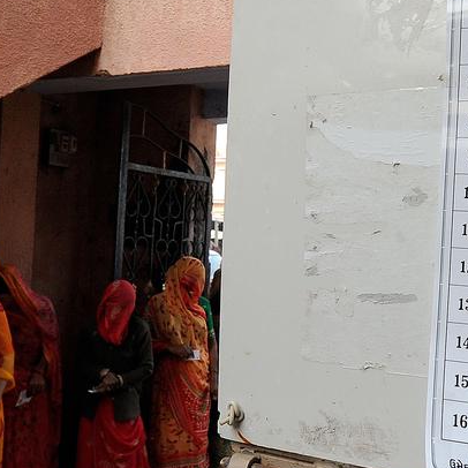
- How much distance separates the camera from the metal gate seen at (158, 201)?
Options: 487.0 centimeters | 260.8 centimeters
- 487.0 centimeters
